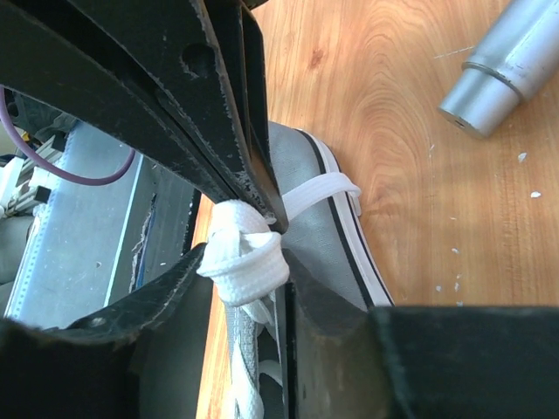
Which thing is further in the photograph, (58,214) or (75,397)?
(58,214)

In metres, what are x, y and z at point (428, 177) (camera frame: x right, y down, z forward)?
(0.073, -0.016, 0.189)

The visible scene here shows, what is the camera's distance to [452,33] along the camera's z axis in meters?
0.20

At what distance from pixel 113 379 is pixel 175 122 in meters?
0.07

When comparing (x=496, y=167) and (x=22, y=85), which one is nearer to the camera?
(x=22, y=85)

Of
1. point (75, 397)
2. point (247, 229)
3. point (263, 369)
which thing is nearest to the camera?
point (75, 397)

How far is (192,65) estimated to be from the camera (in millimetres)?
84

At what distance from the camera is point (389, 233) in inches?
7.61

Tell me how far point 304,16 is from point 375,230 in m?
0.20

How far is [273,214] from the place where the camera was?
0.435 feet

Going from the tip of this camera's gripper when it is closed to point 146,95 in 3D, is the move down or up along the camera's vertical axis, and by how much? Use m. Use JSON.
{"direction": "up", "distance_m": 0.045}

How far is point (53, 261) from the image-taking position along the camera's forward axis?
1.811 ft

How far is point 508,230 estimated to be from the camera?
15.7cm

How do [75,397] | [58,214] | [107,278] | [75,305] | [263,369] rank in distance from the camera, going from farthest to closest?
1. [58,214]
2. [75,305]
3. [107,278]
4. [263,369]
5. [75,397]

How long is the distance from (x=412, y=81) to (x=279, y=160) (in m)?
0.09

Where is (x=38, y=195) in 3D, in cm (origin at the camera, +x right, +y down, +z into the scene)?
(-46.0, -2.6, 68.6)

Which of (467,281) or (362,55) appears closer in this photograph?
(467,281)

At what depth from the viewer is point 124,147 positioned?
1.601 ft

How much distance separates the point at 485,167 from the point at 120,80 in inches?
6.14

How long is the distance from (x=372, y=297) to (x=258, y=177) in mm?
81

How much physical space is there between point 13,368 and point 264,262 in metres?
0.07

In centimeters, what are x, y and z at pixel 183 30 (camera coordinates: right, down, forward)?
(-2.0, -3.7, 7.6)

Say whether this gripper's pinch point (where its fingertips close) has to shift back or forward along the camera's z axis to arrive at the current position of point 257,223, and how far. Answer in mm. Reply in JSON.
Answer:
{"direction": "back", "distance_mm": 29}

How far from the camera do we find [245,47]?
0.435 ft

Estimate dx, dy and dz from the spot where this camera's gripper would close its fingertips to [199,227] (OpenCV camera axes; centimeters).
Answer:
(-5.3, -0.2, 16.5)

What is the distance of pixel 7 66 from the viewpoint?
6.9cm

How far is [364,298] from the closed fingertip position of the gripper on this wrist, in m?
0.06
